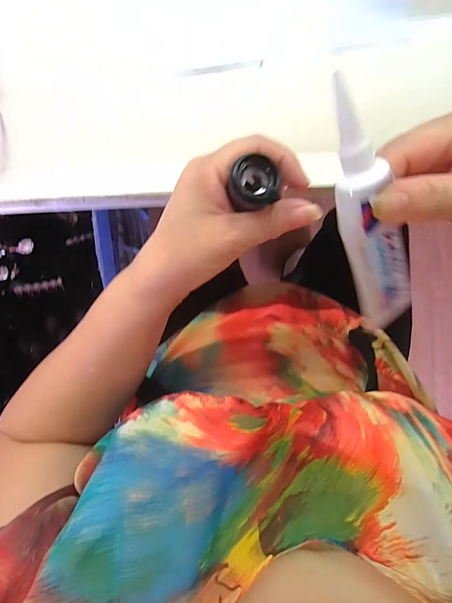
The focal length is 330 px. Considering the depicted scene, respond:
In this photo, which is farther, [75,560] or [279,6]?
[279,6]

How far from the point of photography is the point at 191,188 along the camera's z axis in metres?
0.19

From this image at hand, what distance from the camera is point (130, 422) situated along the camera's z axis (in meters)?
0.23

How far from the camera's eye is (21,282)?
2.210 feet

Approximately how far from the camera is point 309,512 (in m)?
0.20

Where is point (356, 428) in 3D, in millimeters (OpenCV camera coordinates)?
(84, 81, 209)

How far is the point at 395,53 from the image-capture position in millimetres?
263

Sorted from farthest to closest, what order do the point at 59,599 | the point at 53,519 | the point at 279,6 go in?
1. the point at 279,6
2. the point at 53,519
3. the point at 59,599

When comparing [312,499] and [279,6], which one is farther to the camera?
[279,6]

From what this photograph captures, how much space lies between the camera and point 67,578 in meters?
0.16

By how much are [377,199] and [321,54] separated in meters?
0.21

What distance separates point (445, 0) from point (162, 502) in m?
0.41

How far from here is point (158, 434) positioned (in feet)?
0.69

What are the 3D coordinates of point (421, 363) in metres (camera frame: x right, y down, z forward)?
(0.622, 0.197, 1.030)

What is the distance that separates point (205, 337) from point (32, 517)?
21.2cm

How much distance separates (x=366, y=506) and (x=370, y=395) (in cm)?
7.3

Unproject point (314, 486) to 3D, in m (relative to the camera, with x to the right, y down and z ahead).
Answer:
(0.057, 0.119, 0.211)

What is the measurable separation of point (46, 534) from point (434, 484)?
0.731 feet

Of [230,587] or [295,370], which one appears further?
[295,370]

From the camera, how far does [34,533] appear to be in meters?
0.19

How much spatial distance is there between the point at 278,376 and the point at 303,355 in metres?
0.03

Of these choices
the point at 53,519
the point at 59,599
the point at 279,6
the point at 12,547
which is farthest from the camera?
the point at 279,6

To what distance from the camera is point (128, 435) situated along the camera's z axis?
0.22 m
